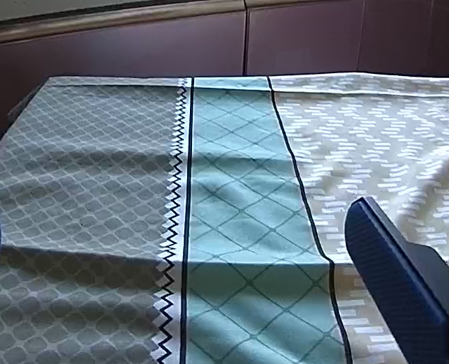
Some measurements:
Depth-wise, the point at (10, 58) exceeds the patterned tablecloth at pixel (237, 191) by 22.5 centimetres.
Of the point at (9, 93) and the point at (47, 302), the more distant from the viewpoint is the point at (9, 93).
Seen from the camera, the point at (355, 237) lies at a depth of 11.4 centimetres.
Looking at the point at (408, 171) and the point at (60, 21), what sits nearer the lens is the point at (408, 171).
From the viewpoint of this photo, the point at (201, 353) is 20.2 centimetres away.
